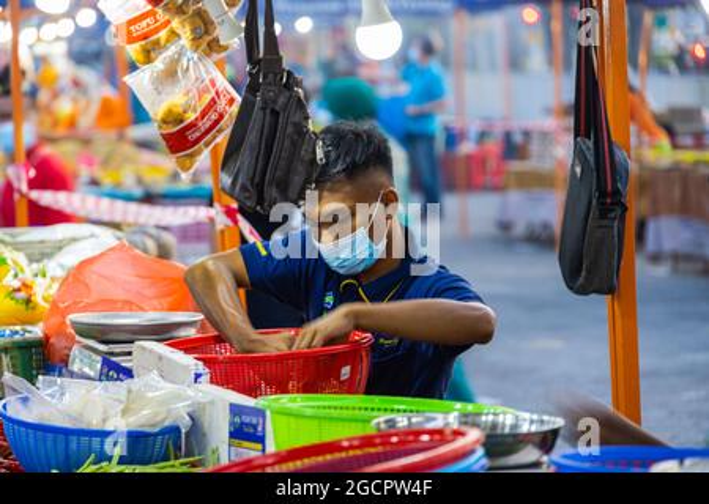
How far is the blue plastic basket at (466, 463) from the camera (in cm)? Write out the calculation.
Opposite edges: (435, 471), (481, 448)
Real size ~ 8.0 cm
Size in the image = sqrt((481 - 435)**2 + (471 - 448)**2) = 51 px
Focal length ~ 1920 px
Distance from the camera = focal length * real size / size in the image = 1920 * 8.0 / 51 = 301.2 cm
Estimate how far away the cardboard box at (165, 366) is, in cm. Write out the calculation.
Opposite edges: (131, 357), (207, 369)
Real size ~ 17.5 cm
Size in the image = sqrt((207 - 131)**2 + (369 - 357)**2) = 77 px
Distance from the camera = focal length * real size / size in the image = 1920 * 17.5 / 77 = 436.4 cm
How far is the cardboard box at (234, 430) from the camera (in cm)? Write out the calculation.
Opposite edges: (186, 438), (271, 438)
Real size ~ 16.6 cm
Size in the image = 271 - 186 = 85 px
Distance from the camera = focal length * real size / size in the image = 1920 * 16.6 / 85 = 375.0 cm
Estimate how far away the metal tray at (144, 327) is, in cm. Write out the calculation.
Opposite edges: (70, 325), (201, 325)
Real size ~ 34.9 cm
Size in the image = 201 - 70 = 131 px
Distance from the camera = focal length * real size / size in the image = 1920 * 34.9 / 131 = 511.5 cm
